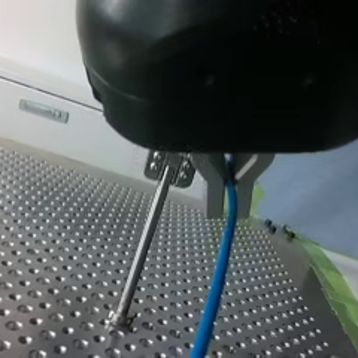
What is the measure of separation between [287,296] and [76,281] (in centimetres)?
21.4

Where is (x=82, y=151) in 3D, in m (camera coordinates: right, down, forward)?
(-0.239, -0.068, 1.138)

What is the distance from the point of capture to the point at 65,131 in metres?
1.13

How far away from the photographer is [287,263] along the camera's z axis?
0.54m

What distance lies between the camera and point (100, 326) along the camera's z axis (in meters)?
0.30

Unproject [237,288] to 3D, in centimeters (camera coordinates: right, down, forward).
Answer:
(5.6, 10.4, 42.4)

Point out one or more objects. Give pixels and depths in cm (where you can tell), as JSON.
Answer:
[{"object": "small clip", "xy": [230, 168]}, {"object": "thin post", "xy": [142, 252], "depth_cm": 29.6}]

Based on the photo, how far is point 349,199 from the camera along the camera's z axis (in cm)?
96.3

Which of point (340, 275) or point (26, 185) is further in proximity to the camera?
point (340, 275)

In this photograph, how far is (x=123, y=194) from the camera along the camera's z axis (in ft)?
1.95

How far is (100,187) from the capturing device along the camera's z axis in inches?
23.56

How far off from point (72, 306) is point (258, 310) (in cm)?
16.7

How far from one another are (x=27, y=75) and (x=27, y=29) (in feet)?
0.78

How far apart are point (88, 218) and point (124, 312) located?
0.609 ft

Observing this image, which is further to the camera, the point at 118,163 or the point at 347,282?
the point at 118,163

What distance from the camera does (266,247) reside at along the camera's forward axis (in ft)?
1.90

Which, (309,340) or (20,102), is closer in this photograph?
(309,340)

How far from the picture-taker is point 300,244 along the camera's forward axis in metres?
0.65
